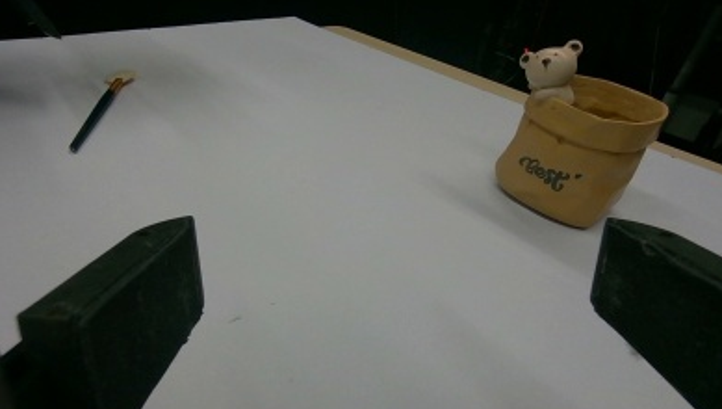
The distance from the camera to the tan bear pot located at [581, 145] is 234 mm.
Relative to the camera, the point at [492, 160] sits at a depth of 332 mm.
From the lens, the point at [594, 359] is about 185 mm away.
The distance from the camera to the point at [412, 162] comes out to 322 mm.
